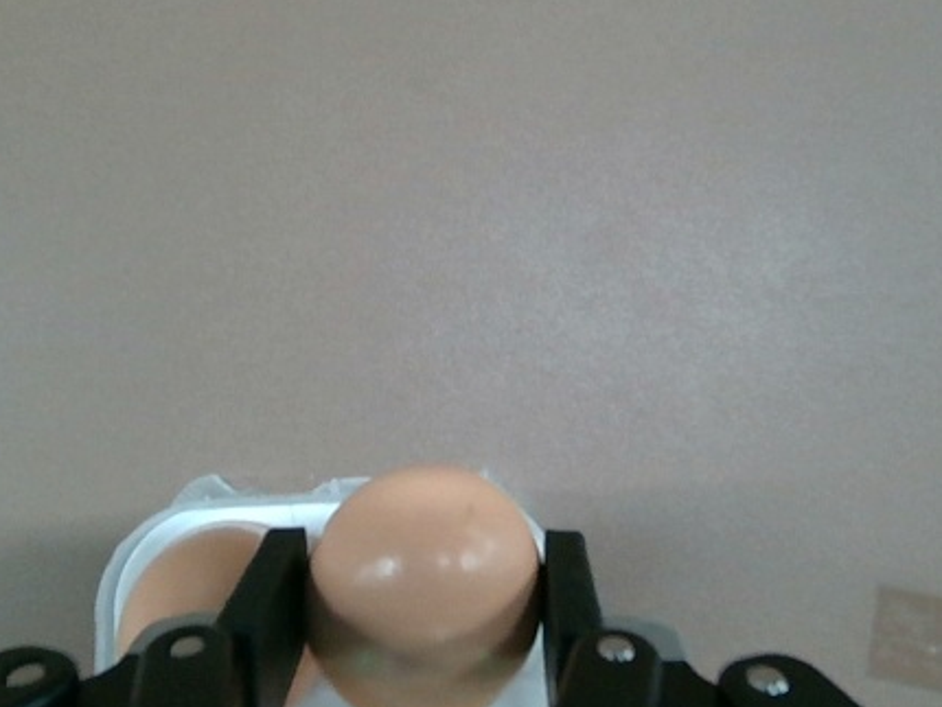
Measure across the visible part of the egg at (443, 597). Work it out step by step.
Physical size ≈ 3.7 cm
Edge pixels: (309, 597), (535, 597)
Apparent size = 535 - 309 = 226 px
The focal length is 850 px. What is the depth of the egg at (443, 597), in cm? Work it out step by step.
Distance = focal length · physical size / apparent size = 850 · 3.7 / 226 = 13.9 cm
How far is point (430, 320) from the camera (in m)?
0.233
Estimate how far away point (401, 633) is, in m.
0.133
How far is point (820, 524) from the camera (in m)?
0.222
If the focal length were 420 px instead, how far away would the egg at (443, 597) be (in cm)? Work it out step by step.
Distance = focal length · physical size / apparent size = 420 · 3.7 / 226 = 6.9 cm
